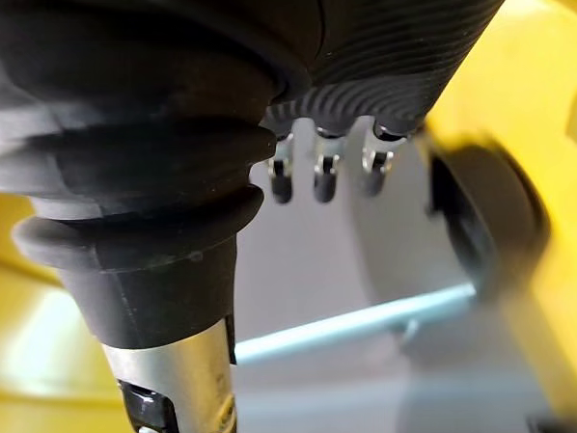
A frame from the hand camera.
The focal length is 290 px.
Looking at this photo, is pixel <113, 243> farther from the camera than pixel <227, 261>? Nope.
Range to pixel <320, 78>? No need to be exact. 9 centimetres.
Can you tell how far pixel <414, 33> is from the camera? No need to be exact. 7 centimetres.
Find the distance between pixel <320, 78> and pixel <155, 280>. No need to be exact. 7 centimetres.
Identify whichever of pixel <155, 280> and pixel <208, 427> lies farther from the camera. Pixel <208, 427>.
Compute the depth of pixel <128, 410> in camera coordinates. No need to be exact. 9 centimetres.
